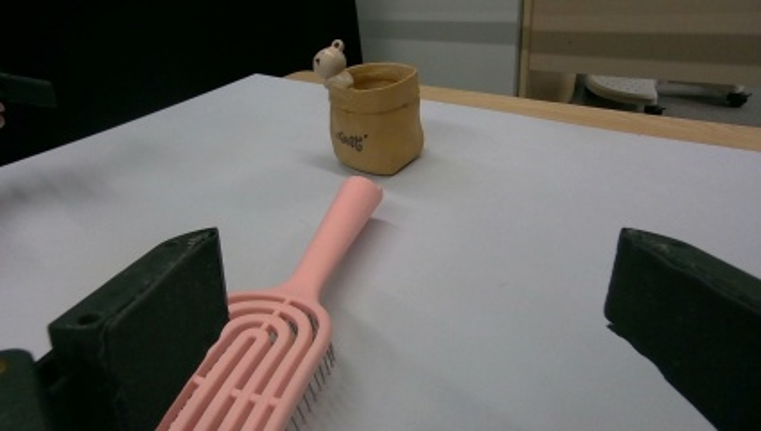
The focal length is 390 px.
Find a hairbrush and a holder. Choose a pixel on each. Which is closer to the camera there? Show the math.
Hairbrush: pixel (297, 304), depth ≈ 19.3 cm
Holder: pixel (374, 115), depth ≈ 30.6 cm
Compare the depths: 19.3 < 30.6
Closer: hairbrush
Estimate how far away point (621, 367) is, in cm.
16.9
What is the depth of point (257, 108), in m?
0.546
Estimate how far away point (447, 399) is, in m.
0.169
